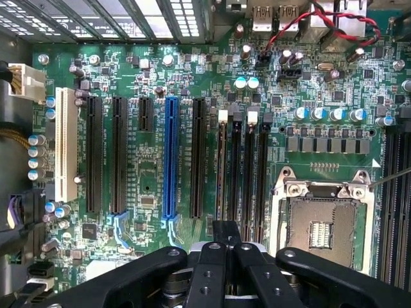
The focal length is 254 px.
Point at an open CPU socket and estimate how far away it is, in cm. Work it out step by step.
Position in the image: (321, 225)
Edge pixels: (271, 215), (372, 223)
Span in the image = sqrt((372 - 271)^2 + (223 - 215)^2) = 101 px
True span: about 7.7 cm
Depth = focal length * true span / span in the image = 254 * 7.7 / 101 = 19.4 cm
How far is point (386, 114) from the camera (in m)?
0.187
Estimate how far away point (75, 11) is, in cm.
15.1
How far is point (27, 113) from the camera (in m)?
0.200
